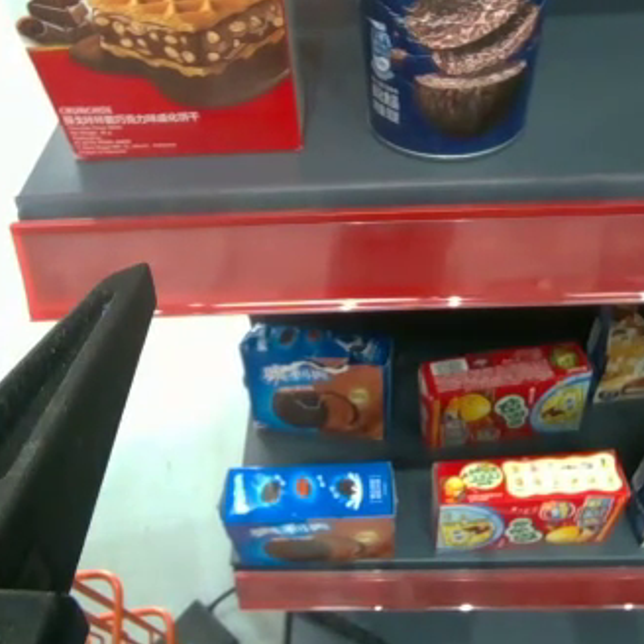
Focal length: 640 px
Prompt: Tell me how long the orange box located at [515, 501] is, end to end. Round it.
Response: about 0.14 meters

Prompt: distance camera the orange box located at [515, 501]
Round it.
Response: about 0.46 meters

